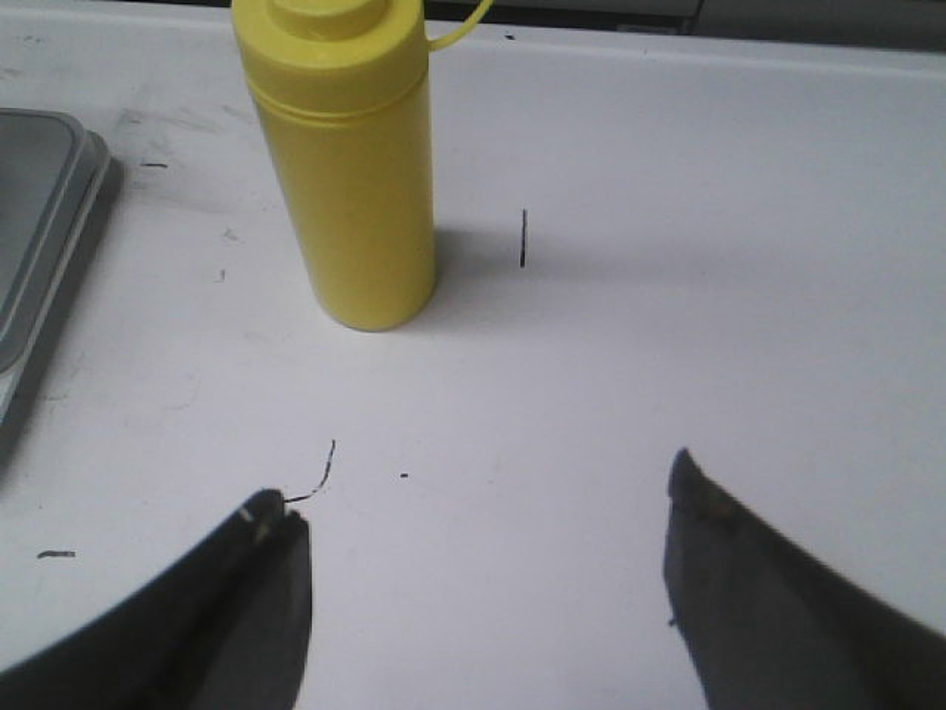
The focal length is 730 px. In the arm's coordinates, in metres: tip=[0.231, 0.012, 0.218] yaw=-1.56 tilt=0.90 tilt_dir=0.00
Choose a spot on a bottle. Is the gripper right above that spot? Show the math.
Bottle: at (336, 67)
Going straight down, the gripper lands at: (486, 682)
Gap right in the image: about -0.041 m
Gap up in the image: about 0.151 m
Image right, in the arm's axes = (cos(yaw), sin(yaw)) = (cos(-1.56), sin(-1.56)) = (0.011, -1.000)
Image up, in the arm's axes = (-sin(yaw), cos(yaw)) = (1.000, 0.011)
Move = gap right * image right + gap up * image up = -0.041 * (0.011, -1.000) + 0.151 * (1.000, 0.011) = (0.151, 0.043) m
New position = tip + move = (0.231, 0.012) + (0.151, 0.043) = (0.382, 0.055) m
Distance to move = sqrt(0.151^2 + 0.043^2) = 0.157 m
Lined up (within 0.02 m)? 0.157 >= 0.02, so no
